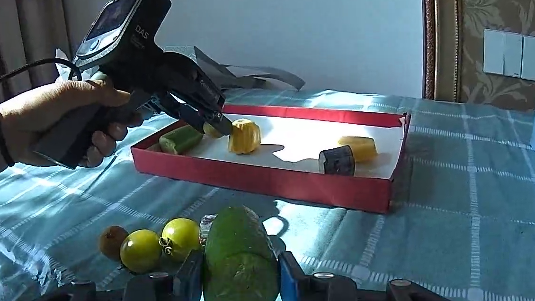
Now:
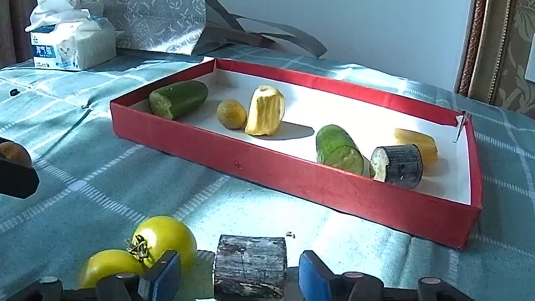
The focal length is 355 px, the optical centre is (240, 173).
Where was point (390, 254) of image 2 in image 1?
[327, 221]
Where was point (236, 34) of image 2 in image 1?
[229, 80]
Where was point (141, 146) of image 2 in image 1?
[156, 176]
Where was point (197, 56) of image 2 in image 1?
hidden
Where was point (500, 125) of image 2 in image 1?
[457, 118]
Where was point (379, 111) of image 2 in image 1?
[336, 126]
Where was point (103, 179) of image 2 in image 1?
[131, 200]
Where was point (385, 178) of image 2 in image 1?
[325, 171]
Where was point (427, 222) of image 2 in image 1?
[356, 196]
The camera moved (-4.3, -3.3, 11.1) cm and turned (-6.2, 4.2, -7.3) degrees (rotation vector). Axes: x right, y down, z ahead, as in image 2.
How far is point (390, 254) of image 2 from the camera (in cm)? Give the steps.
In image 1: (327, 221)
Lens distortion: too large to triangulate
Depth ≈ 20.5 cm
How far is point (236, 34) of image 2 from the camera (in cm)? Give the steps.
In image 1: (229, 80)
Lens distortion: too large to triangulate
Depth ≈ 62.5 cm
